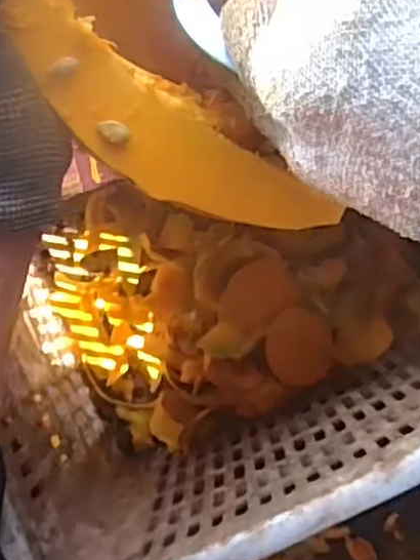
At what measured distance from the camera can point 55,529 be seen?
0.471 m

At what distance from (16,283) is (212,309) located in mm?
395

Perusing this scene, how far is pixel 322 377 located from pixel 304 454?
0.462 ft

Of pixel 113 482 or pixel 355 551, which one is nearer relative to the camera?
pixel 113 482

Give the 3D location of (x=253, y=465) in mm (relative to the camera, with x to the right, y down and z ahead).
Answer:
(32, 135, 545)

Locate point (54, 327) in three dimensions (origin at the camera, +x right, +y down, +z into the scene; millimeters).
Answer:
(-147, 44, 679)

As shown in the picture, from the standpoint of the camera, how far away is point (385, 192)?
0.754ft

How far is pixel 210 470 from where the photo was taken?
0.572 m

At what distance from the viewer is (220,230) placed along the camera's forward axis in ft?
2.102

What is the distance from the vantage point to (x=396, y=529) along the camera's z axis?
2.269 ft

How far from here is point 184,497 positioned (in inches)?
21.13

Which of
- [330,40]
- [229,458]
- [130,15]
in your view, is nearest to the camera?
[330,40]

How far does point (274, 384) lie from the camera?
0.635 meters

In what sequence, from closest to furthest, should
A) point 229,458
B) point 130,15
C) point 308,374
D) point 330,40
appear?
point 330,40, point 130,15, point 229,458, point 308,374

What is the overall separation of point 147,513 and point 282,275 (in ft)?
0.752

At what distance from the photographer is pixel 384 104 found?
214mm

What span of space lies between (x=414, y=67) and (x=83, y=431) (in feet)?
1.584

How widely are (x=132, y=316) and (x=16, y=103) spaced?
0.476m

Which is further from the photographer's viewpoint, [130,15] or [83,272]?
[83,272]

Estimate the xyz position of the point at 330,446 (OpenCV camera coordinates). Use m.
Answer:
(0.083, 0.113, 0.508)

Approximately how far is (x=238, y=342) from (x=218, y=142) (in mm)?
358

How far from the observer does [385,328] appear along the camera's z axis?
64.7cm

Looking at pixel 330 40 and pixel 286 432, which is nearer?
pixel 330 40
